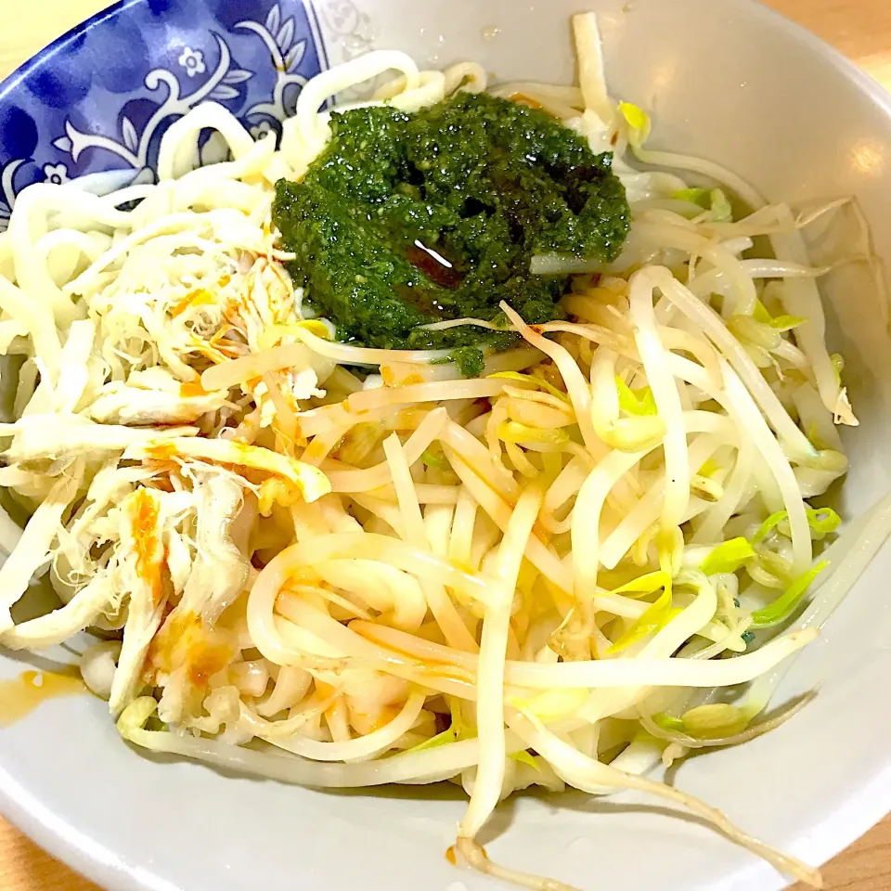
grip width for the green sauce mound: 60 mm.
